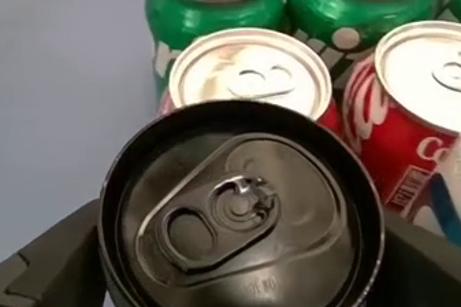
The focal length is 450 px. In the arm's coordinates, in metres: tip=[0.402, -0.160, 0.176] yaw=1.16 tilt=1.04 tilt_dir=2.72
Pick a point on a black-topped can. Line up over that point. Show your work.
Black-topped can: at (238, 233)
Spot straight below the gripper: (232, 221)
Error right in the picture ≈ -0.001 m
Error up in the picture ≈ -0.012 m
Picture right, in the arm's axes = (cos(yaw), sin(yaw)) = (cos(1.16), sin(1.16)) = (0.399, 0.917)
Picture up, in the arm's axes = (-sin(yaw), cos(yaw)) = (-0.917, 0.399)
Move = error right × picture right + error up × picture up = -0.001 × (0.399, 0.917) + (-0.012) × (-0.917, 0.399) = (0.011, -0.006) m
Target = tip + move = (0.402, -0.160) + (0.011, -0.006) = (0.413, -0.166) m
Distance to move = √(0.011² + (-0.006)²) = 0.013 m
Lined up to begin with (within 0.02 m)? 0.013 < 0.02, so yes
